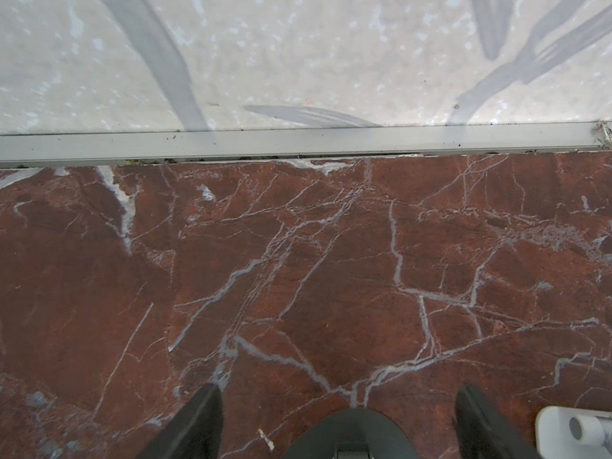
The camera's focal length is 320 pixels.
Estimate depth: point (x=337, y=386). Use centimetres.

18.1 centimetres.

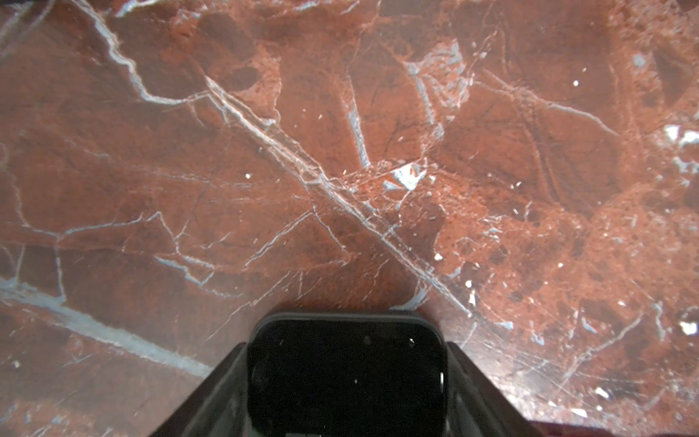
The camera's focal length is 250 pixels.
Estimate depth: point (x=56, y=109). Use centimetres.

10.2 centimetres.

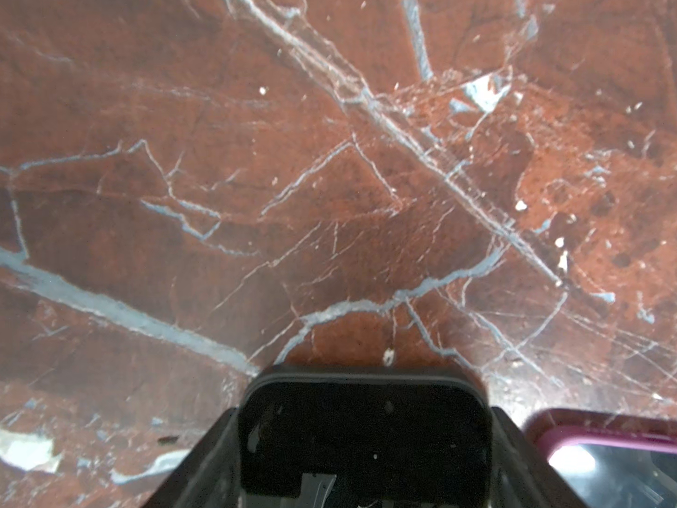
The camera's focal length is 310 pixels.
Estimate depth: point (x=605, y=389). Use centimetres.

8.9 centimetres.

